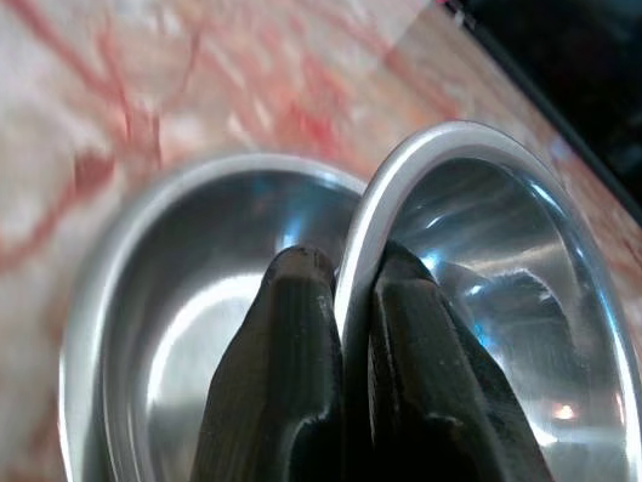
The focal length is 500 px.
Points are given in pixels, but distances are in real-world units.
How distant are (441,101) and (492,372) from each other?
1.569ft

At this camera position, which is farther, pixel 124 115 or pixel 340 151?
pixel 340 151

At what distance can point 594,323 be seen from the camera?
0.497 feet

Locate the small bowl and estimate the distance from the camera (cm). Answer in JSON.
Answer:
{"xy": [517, 302], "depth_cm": 15.6}

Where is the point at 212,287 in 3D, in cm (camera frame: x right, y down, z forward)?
(-3.7, 1.6, 17.2)

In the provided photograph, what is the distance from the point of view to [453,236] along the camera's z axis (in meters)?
0.147

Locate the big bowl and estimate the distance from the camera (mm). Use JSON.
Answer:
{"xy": [191, 302], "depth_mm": 165}

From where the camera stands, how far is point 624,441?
0.473ft

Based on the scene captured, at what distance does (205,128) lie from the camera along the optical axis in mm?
239

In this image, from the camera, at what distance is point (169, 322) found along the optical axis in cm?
15.5

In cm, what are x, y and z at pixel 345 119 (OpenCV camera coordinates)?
(1.7, -8.3, 34.0)

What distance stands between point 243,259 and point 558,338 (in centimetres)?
10.7

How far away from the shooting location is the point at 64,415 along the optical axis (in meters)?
0.096

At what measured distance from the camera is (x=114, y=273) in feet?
0.378

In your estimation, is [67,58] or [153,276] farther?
[67,58]

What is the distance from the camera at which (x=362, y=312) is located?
8.1cm

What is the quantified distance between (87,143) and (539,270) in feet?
0.547

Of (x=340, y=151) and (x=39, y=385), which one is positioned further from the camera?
(x=340, y=151)

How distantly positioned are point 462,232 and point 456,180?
2.3 centimetres
